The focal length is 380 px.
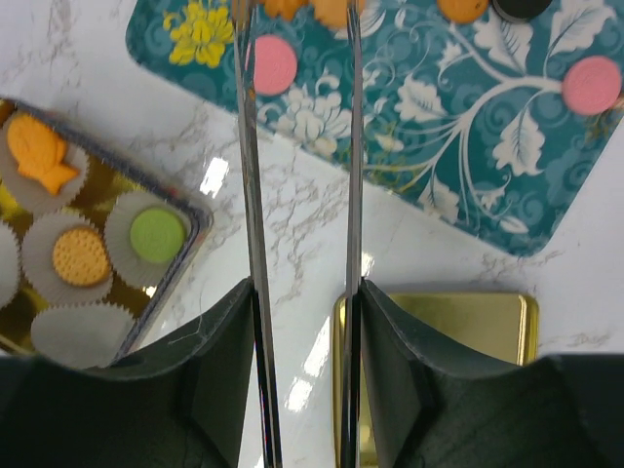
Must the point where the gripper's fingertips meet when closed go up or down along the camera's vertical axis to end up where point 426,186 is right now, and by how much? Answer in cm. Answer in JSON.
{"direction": "up", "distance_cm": 6.1}

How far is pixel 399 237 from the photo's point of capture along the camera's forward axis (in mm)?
327

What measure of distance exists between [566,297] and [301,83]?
0.295m

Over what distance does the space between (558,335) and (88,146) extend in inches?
16.35

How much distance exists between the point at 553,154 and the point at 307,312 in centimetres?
24.5

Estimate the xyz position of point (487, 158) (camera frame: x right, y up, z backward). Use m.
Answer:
(0.147, 0.063, -0.314)

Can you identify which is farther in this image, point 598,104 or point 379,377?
point 598,104

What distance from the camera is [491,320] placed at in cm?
33.4

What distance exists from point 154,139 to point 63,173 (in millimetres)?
76

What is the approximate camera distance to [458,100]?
30.7cm

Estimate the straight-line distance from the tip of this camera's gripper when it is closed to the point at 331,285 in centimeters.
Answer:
18.6

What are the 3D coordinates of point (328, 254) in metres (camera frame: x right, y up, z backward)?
(0.016, -0.017, -0.329)

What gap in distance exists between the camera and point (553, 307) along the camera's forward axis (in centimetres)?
33.5

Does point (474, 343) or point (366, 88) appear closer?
point (366, 88)

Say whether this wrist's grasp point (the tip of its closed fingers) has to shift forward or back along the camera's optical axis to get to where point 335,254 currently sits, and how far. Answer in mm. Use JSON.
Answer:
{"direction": "forward", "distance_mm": 180}

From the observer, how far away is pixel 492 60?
303 mm

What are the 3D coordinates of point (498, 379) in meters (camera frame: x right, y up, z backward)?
(0.021, -0.016, -0.042)

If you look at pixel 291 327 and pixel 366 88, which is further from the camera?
pixel 291 327

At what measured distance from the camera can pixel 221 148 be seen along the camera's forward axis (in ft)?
1.041

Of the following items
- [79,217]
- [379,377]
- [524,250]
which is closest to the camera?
[379,377]

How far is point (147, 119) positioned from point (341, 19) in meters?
0.174

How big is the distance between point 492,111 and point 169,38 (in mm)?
267

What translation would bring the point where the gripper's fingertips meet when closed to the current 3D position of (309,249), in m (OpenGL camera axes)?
(0.002, 0.008, -0.179)

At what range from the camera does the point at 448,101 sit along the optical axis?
307 millimetres

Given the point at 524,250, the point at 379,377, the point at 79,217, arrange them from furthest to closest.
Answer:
1. the point at 524,250
2. the point at 79,217
3. the point at 379,377

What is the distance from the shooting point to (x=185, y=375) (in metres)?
0.066

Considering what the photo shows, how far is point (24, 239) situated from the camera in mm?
294
